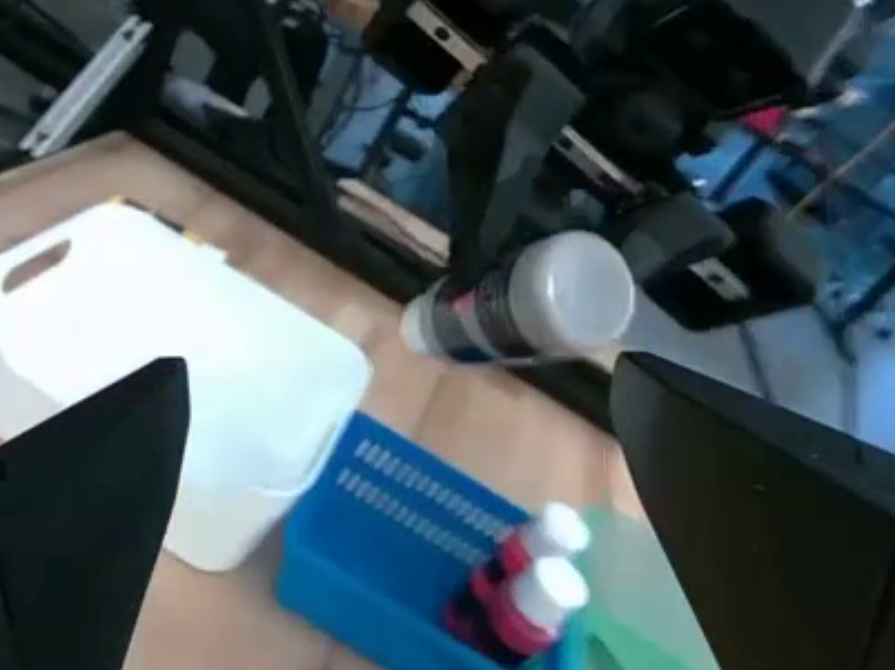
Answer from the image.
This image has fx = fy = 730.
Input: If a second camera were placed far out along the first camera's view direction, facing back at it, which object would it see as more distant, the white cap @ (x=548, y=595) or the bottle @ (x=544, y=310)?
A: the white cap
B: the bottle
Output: B
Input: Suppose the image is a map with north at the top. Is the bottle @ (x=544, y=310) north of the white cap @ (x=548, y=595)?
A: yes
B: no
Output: A
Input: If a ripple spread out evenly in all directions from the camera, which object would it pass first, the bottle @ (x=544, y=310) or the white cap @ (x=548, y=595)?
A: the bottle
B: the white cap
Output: A
